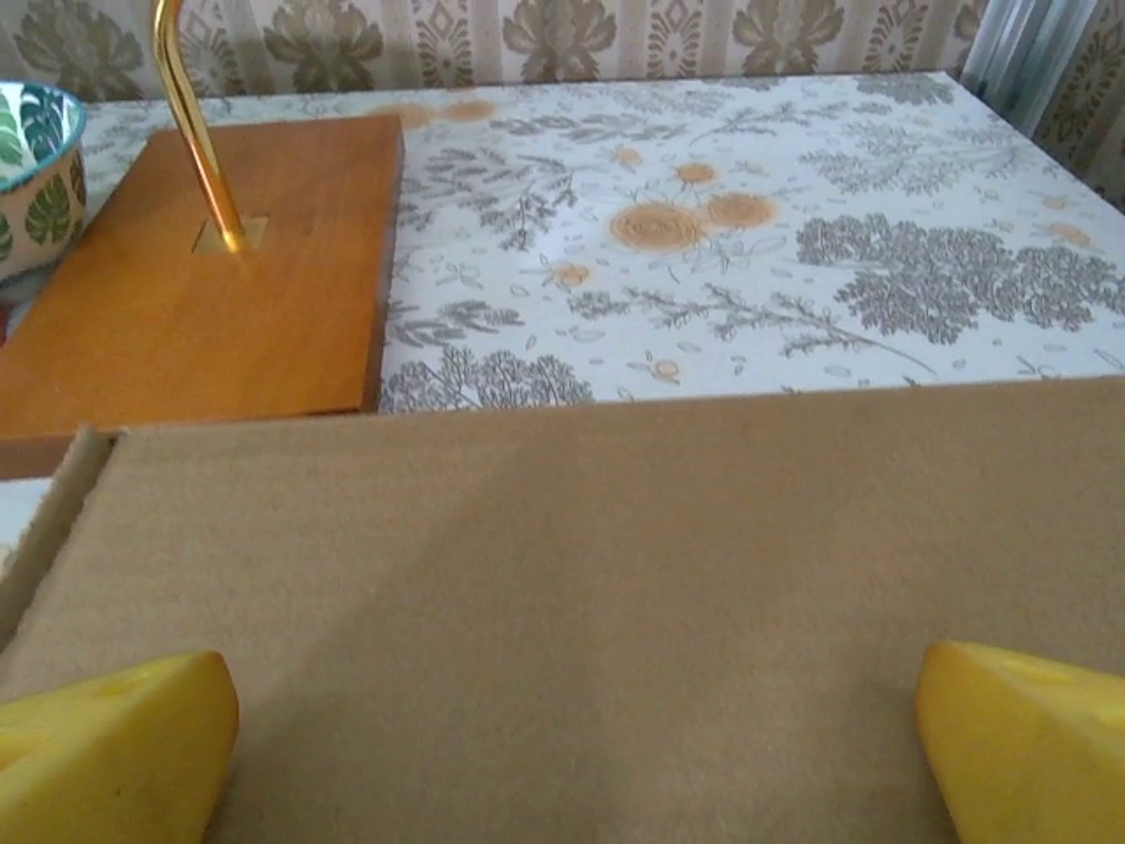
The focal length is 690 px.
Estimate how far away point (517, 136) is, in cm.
36.9
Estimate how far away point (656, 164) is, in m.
0.345
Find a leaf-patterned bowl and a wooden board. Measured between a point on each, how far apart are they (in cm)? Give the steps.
Leaf-patterned bowl: at (41, 115), depth ≈ 27.7 cm
Wooden board: at (150, 329), depth ≈ 22.7 cm
Offset in the image plane ≈ 12.1 cm
Depth offset = 27.7 - 22.7 = 5.0 cm
Distance = sqrt(offset in the image plane^2 + depth offset^2) = sqrt(12.1^2 + 5.0^2) = 13.1 cm
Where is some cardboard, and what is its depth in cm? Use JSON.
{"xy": [623, 623], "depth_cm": 11.3}
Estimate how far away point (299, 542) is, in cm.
12.4
